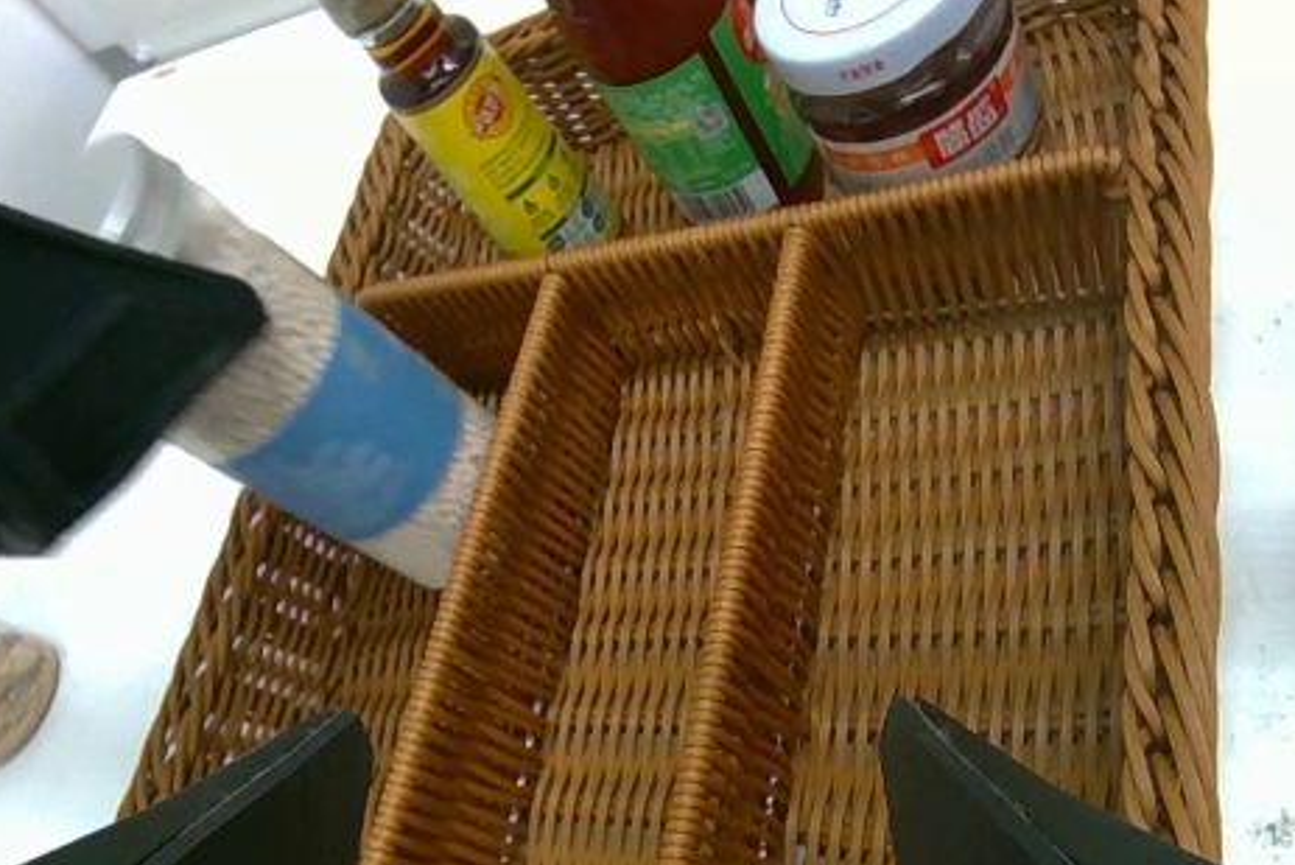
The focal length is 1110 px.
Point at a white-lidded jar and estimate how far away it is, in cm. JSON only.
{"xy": [888, 29], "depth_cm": 26.1}
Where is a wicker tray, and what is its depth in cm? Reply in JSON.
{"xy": [857, 452], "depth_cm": 32.7}
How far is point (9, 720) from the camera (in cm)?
46.8
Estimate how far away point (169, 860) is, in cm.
9.1
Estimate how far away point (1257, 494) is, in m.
0.28
